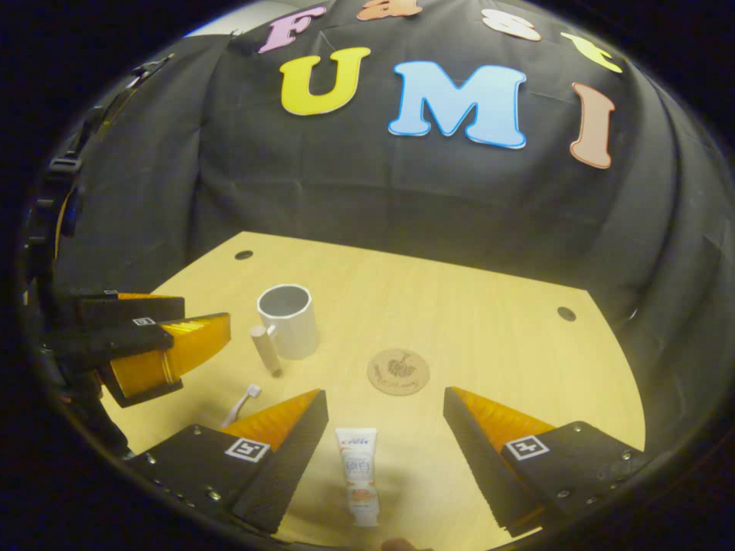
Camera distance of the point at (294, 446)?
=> 83 mm
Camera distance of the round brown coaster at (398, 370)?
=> 335 mm
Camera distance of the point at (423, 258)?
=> 730 mm
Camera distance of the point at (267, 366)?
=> 283 mm
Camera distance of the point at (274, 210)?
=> 826 mm
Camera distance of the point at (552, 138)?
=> 394 mm
